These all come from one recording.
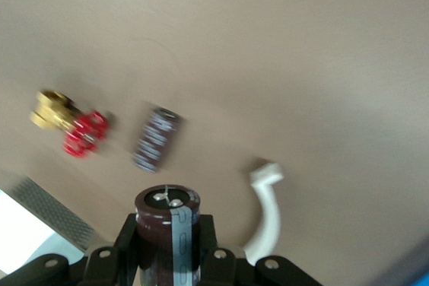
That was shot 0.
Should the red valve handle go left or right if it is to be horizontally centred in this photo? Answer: right
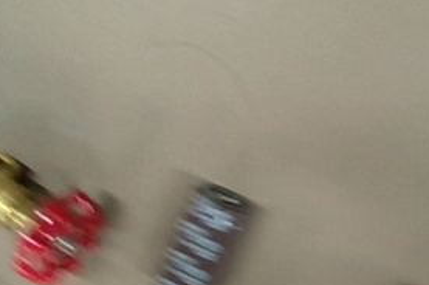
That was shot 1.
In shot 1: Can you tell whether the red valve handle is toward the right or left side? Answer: left
